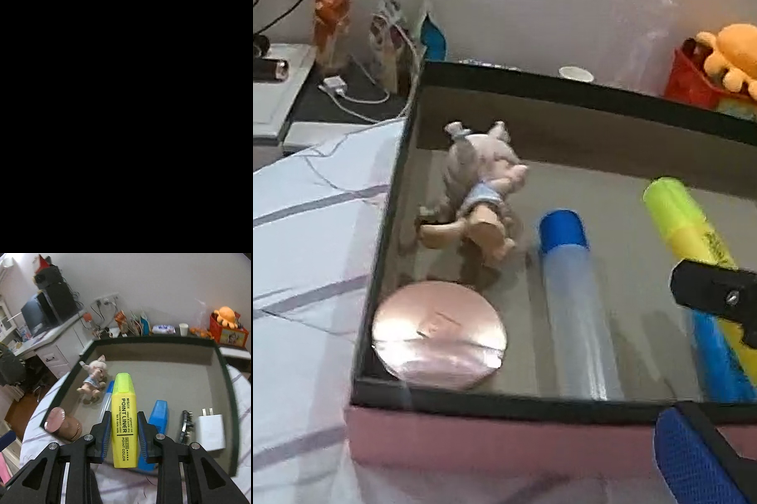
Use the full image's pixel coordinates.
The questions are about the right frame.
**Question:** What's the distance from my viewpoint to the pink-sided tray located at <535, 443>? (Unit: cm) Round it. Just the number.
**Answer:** 17

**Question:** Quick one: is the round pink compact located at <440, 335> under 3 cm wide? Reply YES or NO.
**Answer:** NO

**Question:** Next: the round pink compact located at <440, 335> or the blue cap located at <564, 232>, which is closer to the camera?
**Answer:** round pink compact

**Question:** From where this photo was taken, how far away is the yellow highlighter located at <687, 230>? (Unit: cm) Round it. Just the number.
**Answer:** 19

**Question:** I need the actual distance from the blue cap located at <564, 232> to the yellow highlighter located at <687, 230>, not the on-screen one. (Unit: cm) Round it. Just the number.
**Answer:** 7

